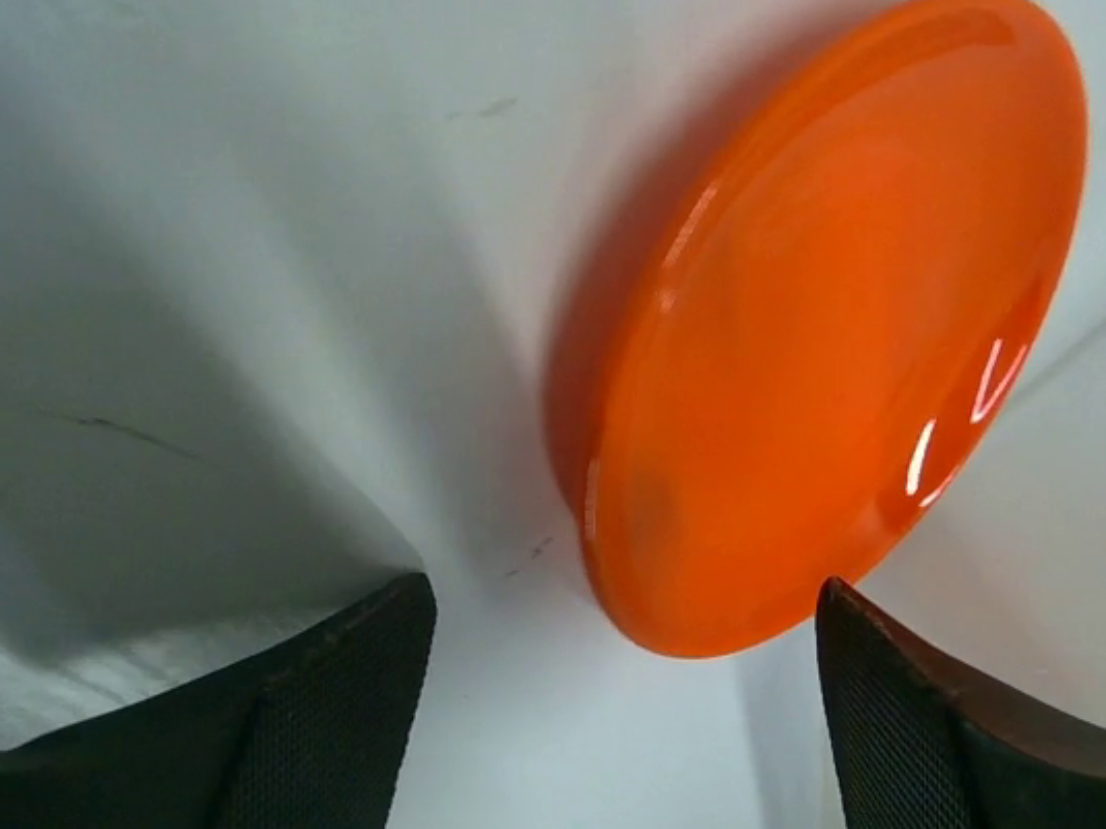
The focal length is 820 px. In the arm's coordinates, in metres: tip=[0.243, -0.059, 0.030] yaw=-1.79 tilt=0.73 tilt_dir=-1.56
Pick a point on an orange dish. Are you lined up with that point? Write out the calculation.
Orange dish: at (815, 344)
Going straight down, the gripper lands at: (575, 549)
Offset right in the picture ≈ 0.068 m
Offset up in the picture ≈ 0.018 m
Picture right, in the arm's axes = (cos(yaw), sin(yaw)) = (cos(-1.79), sin(-1.79)) = (-0.217, -0.976)
Picture up, in the arm's axes = (-sin(yaw), cos(yaw)) = (0.976, -0.217)
Move = offset right * picture right + offset up * picture up = 0.068 * (-0.217, -0.976) + 0.018 * (0.976, -0.217) = (0.003, -0.070) m
Target = tip + move = (0.243, -0.059) + (0.003, -0.070) = (0.246, -0.129) m
Distance to move = sqrt(0.003^2 + (-0.070)^2) = 0.070 m
Lined up (within 0.02 m)? 0.070 >= 0.02, so no
